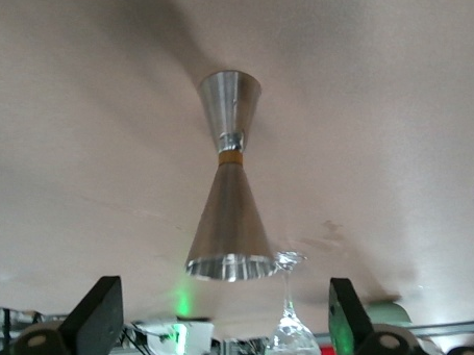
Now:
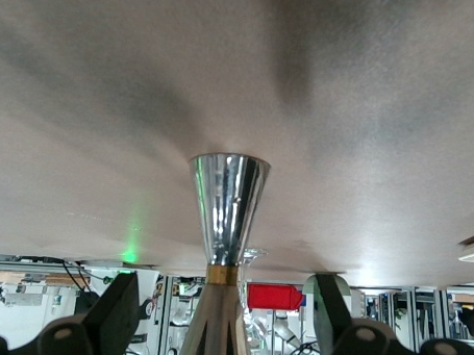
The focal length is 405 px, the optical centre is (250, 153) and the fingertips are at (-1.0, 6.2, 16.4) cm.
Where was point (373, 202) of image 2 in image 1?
[381, 133]
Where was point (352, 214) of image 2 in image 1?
[364, 157]
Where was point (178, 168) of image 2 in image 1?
[191, 103]
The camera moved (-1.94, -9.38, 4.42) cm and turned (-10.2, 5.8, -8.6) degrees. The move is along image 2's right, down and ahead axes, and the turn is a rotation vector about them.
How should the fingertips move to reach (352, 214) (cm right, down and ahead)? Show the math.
Match in image 1: (364, 157)
Lens distortion: small
Without the rotation = (364, 157) rotated by (10.2, -5.8, 8.6) degrees = (325, 99)
Parallax in y = 99 − 214 = -115 px
Pixels from centre = 99 − 153 = -54 px
Depth = (focal length × move down − pixels from centre × move ahead) ÷ parallax = (405 × (-9.38) − (-54) × 4.42) ÷ (-115) = (-3798.9 − (-238.68)) ÷ (-115) = -3560.22 ÷ (-115) = 31.0 cm
Right of the camera = (x − centre x) × depth ÷ focal length = (352 − 250) × 31.0 ÷ 405 = 7.8 cm
Down from the camera = (y − centre y) × depth ÷ focal length = (214 − 153) × 31.0 ÷ 405 = 4.7 cm
Offset = (right, down, depth) − fingertips = (7.8, 4.7, 31.0) − (-1.0, 6.2, 16.4) = (8.8, -1.5, 14.6) cm
If I closed now, would that point be between the fingertips? no
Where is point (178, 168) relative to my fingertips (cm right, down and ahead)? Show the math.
Match in image 1: (191, 103)
Lens distortion: small
Without the rotation = (191, 103) rotated by (10.2, -5.8, 8.6) degrees = (159, 14)
Parallax in y = 14 − 168 = -154 px
Pixels from centre = 14 − 153 = -139 px
Depth = (focal length × move down − pixels from centre × move ahead) ÷ parallax = (405 × (-9.38) − (-139) × 4.42) ÷ (-154) = (-3798.9 − (-614.38)) ÷ (-154) = -3184.52 ÷ (-154) = 20.7 cm
Right of the camera = (x − centre x) × depth ÷ focal length = (178 − 250) × 20.7 ÷ 405 = -3.7 cm
Down from the camera = (y − centre y) × depth ÷ focal length = (168 − 153) × 20.7 ÷ 405 = 0.8 cm
Offset = (right, down, depth) − fingertips = (-3.7, 0.8, 20.7) − (-1.0, 6.2, 16.4) = (-2.7, -5.4, 4.3) cm
If I closed now, would that point be between the fingertips? no
